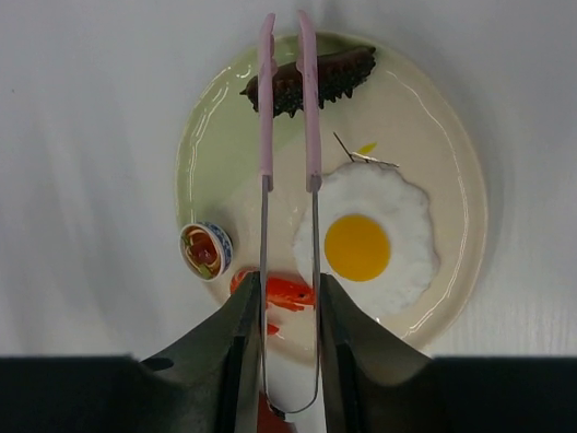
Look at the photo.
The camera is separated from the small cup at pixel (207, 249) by 29 centimetres.
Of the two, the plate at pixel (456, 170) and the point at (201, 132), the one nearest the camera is the plate at pixel (456, 170).
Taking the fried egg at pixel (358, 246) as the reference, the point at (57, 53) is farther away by 12 centimetres.
